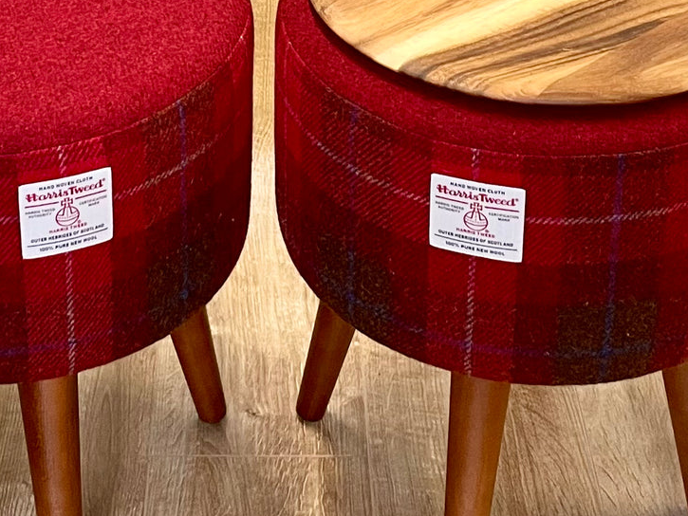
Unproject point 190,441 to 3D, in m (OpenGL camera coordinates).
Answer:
(-0.15, -0.18, -1.52)

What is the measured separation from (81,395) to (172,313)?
14.5 inches

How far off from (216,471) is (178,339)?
137mm

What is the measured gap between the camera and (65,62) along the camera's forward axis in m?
1.14

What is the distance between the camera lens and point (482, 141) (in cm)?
109

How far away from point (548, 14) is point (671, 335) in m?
0.25

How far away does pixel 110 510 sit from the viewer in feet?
4.72

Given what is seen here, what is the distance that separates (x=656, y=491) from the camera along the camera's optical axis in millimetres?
1483

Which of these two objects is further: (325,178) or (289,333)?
(289,333)

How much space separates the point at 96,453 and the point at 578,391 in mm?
479

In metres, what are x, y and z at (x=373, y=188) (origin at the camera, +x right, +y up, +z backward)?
(0.02, 0.05, -1.15)

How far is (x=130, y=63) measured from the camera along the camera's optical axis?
3.74ft

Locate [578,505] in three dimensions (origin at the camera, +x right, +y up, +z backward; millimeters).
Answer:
(213, -225, -1467)

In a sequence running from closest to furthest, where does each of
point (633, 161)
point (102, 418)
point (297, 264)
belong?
point (633, 161), point (297, 264), point (102, 418)

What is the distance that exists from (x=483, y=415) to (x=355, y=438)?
0.30m

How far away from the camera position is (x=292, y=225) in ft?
4.24

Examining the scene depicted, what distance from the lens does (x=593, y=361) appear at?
1182 mm

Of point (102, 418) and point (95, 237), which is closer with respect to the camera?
point (95, 237)

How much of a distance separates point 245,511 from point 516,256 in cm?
44

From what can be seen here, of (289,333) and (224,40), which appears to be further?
(289,333)

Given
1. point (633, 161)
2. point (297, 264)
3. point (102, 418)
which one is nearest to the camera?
point (633, 161)

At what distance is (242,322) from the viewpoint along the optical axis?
1.68m

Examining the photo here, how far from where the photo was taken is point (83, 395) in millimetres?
1567
